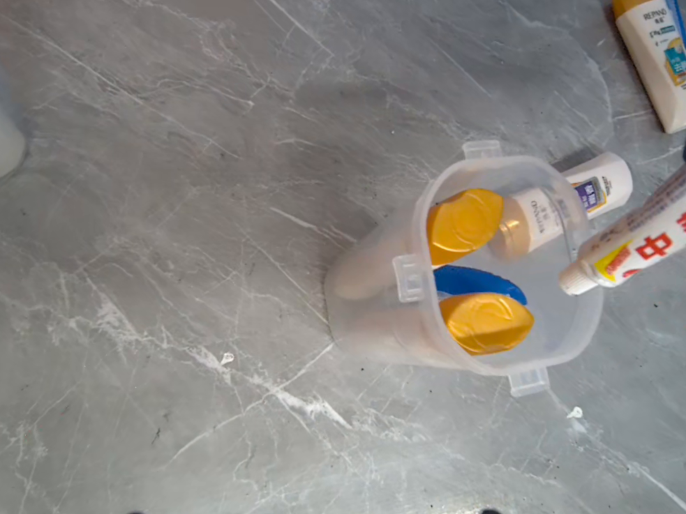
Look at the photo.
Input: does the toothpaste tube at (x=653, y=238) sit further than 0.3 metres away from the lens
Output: nope
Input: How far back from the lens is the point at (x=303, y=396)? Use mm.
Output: 280 millimetres
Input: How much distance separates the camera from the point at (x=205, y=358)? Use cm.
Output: 26.6 centimetres
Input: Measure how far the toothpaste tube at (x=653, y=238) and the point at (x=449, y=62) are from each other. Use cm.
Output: 23.4 centimetres
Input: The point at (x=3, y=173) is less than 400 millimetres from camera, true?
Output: yep
